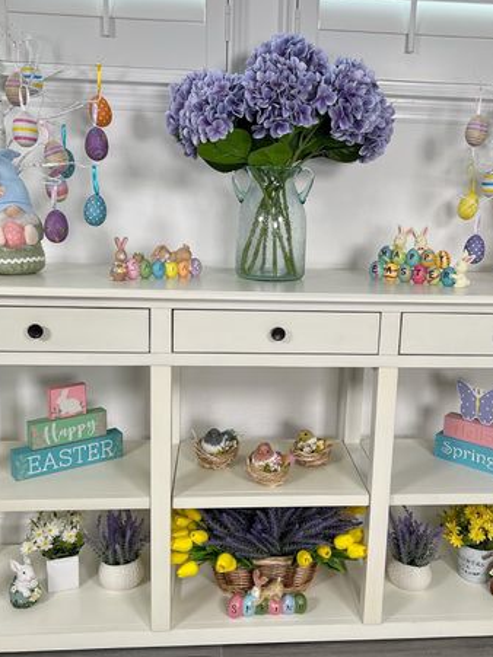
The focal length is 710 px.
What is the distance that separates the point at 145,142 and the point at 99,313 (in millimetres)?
570

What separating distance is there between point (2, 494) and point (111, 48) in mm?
1120

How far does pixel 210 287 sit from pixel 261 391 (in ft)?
1.76

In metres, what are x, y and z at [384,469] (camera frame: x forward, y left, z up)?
(1.64, -0.32, -0.33)

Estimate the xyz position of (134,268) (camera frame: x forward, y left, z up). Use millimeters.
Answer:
(1612, 251, 135)

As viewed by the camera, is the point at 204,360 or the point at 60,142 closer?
the point at 204,360

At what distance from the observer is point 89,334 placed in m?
1.53

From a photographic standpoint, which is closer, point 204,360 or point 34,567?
point 204,360

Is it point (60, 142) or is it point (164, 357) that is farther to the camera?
point (60, 142)

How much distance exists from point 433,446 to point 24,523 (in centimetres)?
117

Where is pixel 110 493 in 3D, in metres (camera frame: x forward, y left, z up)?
(1.63, 0.31, -0.37)

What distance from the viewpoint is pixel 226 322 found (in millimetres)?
1540

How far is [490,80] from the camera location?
1.89 m

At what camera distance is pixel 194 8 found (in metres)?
1.81

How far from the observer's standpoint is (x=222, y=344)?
1550 millimetres

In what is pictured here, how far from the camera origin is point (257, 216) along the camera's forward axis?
65.5 inches

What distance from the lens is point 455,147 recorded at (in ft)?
6.30

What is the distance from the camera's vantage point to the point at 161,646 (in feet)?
5.50

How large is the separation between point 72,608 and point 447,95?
5.29 ft

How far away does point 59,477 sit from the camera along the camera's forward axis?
171 cm

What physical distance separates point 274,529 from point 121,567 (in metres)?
0.39
